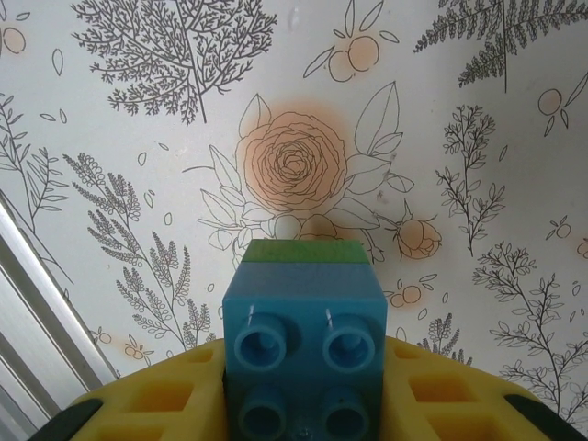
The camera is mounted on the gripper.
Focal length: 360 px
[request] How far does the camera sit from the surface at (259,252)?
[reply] Looks like 3.9 inches.
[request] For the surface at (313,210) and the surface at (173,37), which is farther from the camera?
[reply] I think the surface at (313,210).
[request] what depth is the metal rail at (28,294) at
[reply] Roughly 6.1 inches.
